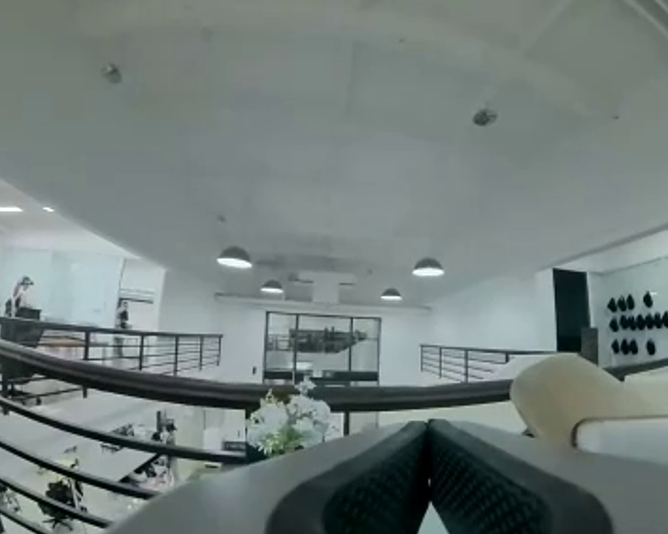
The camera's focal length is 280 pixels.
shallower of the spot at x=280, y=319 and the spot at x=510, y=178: the spot at x=510, y=178
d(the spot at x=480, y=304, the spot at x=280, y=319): 5.10 metres
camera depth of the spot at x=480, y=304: 5.25 metres
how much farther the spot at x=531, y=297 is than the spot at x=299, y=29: 1.76 metres
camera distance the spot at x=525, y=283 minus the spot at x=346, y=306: -3.71 metres
